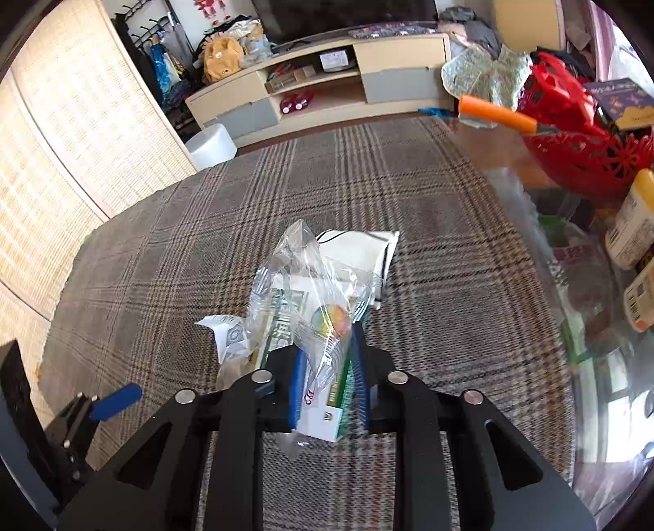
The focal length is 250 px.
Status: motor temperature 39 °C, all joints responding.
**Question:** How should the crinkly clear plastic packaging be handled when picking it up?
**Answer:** Grip it gently but securely, since the thin plastic can crumple or slip.

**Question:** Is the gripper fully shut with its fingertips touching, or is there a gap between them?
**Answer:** The gripper is partly open, with a gap between its two fingers.

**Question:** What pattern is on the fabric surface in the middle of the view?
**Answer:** Brown and grey plaid

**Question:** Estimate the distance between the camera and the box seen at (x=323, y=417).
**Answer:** 12.0 cm.

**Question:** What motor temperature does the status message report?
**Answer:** The reported motor temperature is 39 °C.

